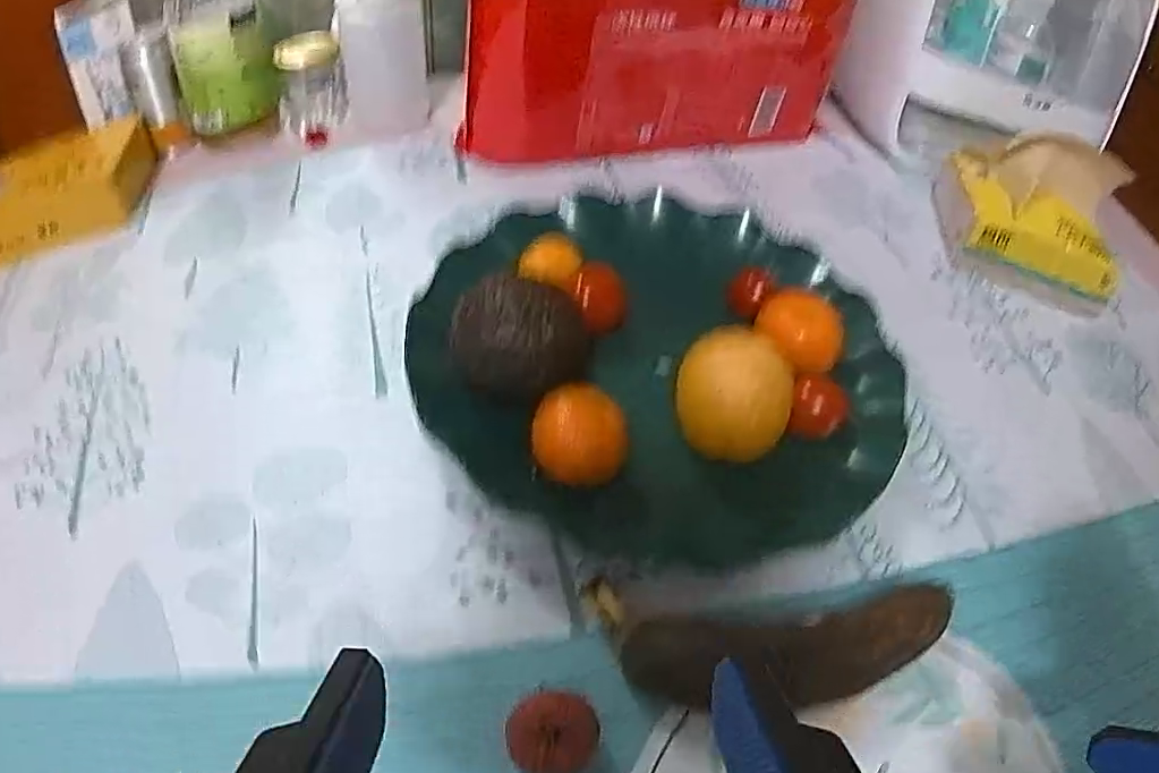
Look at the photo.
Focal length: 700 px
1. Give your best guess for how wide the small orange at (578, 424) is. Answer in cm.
3.8 centimeters
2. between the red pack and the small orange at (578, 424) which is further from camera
The red pack
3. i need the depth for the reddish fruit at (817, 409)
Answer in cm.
29.6 centimeters
